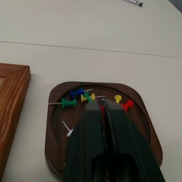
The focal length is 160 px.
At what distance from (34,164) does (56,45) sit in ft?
0.516

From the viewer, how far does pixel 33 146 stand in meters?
0.119

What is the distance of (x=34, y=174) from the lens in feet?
0.350

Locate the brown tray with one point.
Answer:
(148,131)

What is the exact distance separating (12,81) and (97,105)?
0.098 meters

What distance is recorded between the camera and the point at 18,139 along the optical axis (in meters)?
0.122

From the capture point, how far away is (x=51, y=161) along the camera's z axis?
10.9 cm

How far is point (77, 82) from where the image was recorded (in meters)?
0.164

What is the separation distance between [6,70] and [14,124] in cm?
5.9

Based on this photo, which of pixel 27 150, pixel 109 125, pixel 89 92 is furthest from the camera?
pixel 89 92

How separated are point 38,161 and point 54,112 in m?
0.041

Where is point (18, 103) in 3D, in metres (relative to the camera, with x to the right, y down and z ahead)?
(-0.061, 0.011, 0.132)

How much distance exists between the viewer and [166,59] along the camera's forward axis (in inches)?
9.64

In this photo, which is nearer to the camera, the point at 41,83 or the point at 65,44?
the point at 41,83

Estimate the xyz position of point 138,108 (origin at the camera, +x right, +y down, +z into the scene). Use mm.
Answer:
(46, 17, 158)

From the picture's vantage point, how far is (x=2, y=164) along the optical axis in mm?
103

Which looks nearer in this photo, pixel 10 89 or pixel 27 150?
pixel 27 150

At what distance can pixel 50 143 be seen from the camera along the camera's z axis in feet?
0.380
